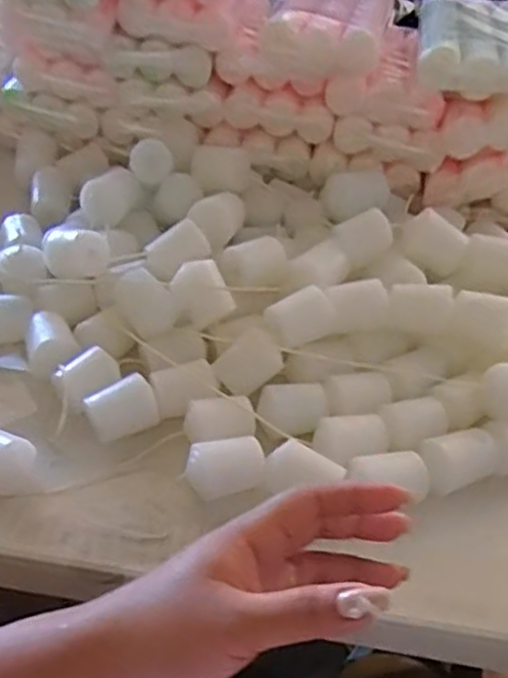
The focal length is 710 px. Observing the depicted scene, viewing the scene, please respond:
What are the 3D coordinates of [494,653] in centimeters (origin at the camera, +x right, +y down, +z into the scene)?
(14.6, 19.1, 40.9)

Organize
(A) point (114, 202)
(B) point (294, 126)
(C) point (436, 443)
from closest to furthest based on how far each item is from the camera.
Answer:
(C) point (436, 443) < (A) point (114, 202) < (B) point (294, 126)

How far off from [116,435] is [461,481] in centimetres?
23.9

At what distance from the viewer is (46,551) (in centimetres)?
42.1

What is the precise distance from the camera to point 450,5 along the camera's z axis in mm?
730

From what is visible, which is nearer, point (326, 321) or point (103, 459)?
point (103, 459)

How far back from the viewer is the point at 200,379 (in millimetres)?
511

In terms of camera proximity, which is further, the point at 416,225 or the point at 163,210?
the point at 163,210

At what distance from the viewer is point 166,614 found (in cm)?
26.0

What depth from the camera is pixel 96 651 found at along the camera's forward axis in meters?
0.26

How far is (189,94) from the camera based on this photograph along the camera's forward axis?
2.321 feet

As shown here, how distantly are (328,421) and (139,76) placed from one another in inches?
15.49

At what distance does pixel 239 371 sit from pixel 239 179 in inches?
9.02

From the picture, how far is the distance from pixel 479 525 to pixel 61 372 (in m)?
0.30

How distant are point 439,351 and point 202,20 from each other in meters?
0.36

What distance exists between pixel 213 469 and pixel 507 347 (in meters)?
0.24

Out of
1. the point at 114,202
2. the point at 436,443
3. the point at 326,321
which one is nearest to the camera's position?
the point at 436,443

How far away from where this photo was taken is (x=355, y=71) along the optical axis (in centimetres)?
66.0

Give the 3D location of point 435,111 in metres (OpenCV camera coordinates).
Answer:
(0.155, -0.187, 0.659)

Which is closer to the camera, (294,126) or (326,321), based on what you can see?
(326,321)

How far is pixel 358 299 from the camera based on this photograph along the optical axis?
0.55 m

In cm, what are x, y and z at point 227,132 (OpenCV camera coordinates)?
(-2.6, -18.8, 71.4)

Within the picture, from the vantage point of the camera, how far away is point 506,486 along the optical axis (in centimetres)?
48.1
